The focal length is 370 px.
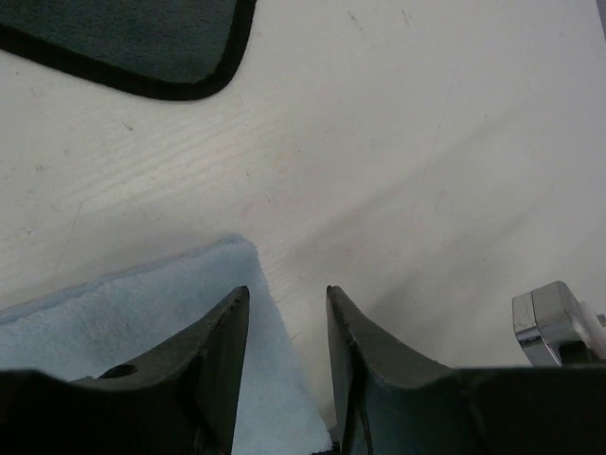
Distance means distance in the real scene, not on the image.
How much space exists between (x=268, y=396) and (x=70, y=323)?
0.114 meters

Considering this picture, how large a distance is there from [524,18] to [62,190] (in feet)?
1.169

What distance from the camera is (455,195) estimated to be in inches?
10.81

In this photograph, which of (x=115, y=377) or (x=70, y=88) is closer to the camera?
(x=115, y=377)

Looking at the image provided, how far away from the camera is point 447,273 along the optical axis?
27.4cm

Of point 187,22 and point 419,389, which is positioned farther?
point 187,22

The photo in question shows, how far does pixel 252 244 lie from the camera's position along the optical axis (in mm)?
211

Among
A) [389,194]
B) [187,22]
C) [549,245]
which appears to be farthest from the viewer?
[549,245]

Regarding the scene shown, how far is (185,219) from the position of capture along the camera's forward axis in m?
0.196

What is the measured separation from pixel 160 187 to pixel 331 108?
0.371 ft

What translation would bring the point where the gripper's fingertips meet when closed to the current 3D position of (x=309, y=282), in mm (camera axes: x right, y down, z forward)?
(8, 7, 79)

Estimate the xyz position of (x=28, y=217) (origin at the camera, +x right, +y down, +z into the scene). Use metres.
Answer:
(-0.129, -0.006, 0.168)

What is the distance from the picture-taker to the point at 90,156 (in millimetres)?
178

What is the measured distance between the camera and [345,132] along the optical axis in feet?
0.769

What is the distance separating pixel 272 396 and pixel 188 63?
7.58 inches

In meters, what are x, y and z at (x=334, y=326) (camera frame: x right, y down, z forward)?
(0.008, 0.029, 0.113)

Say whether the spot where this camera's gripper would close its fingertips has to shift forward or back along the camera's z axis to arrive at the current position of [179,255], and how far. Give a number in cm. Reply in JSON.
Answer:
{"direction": "forward", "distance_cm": 4.7}

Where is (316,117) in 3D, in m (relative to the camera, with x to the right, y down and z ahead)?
(0.005, -0.069, 0.226)

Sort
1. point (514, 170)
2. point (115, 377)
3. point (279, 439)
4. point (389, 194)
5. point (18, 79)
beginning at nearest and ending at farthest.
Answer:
point (115, 377) → point (18, 79) → point (279, 439) → point (389, 194) → point (514, 170)

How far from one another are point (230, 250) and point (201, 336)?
114mm

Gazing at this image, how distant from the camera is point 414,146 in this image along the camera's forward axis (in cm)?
25.7

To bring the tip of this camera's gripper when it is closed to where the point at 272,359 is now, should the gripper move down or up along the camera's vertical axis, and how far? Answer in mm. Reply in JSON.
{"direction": "down", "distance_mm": 52}

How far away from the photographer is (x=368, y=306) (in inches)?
9.67

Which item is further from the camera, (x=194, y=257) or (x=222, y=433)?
(x=194, y=257)

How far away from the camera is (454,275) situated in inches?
10.88

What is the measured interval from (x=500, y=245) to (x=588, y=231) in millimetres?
121

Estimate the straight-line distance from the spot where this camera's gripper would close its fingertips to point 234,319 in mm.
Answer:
42
